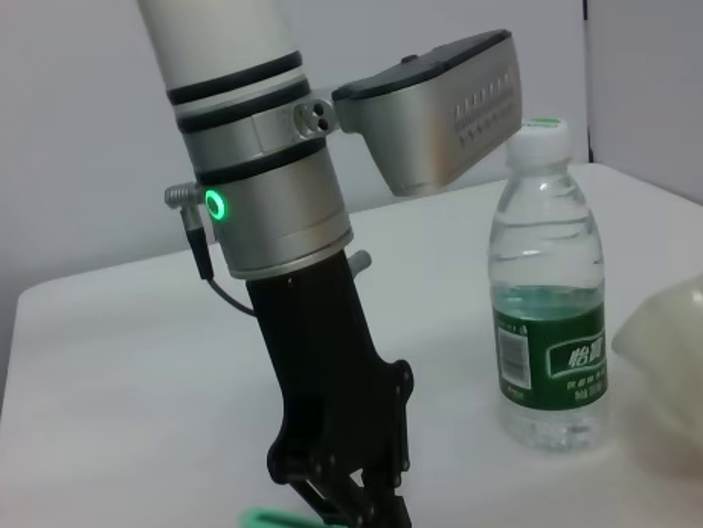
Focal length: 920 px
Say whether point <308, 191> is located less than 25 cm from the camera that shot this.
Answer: no
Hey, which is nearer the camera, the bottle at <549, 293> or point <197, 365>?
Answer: bottle at <549, 293>
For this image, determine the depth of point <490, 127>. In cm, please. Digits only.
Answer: 37.8
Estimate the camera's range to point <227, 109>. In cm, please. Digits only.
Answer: 36.0
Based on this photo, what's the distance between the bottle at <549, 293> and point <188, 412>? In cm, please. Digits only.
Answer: 25.9
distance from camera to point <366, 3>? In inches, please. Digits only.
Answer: 34.6
